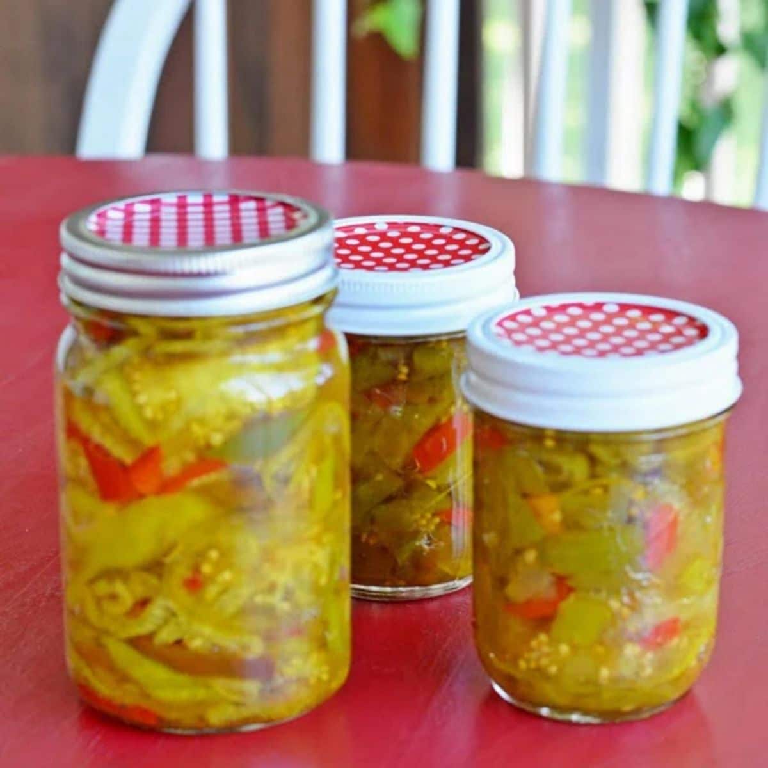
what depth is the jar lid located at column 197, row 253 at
63.3 cm.
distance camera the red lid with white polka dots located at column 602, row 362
64.9 cm.
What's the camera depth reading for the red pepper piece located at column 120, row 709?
67.2 cm.
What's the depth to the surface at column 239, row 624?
66.2 cm.
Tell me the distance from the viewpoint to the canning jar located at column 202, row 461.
64.4 cm.
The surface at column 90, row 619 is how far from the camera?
66.7 cm.
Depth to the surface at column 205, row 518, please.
64.9 cm.
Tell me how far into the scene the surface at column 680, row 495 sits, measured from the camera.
66.5 cm.
